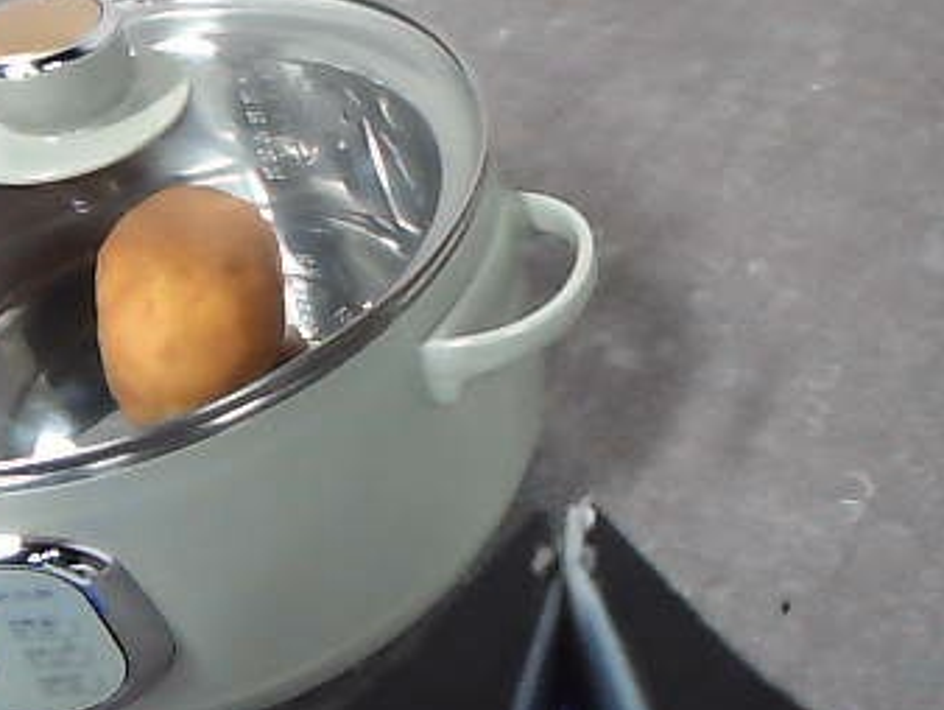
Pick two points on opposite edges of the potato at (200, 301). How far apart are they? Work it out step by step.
Physical size ≈ 5.6 cm
Opposite edges: (99, 310), (280, 295)
Size in pixels = sqrt((280 - 99)^2 + (310 - 295)^2) = 182 px
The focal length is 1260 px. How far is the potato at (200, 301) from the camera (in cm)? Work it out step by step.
Depth = focal length * physical size / size in pixels = 1260 * 5.6 / 182 = 38.8 cm
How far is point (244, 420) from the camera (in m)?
0.315
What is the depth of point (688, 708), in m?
0.089
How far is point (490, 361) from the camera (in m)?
0.346
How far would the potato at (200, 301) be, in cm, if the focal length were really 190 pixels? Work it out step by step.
Depth = focal length * physical size / size in pixels = 190 * 5.6 / 182 = 5.8 cm
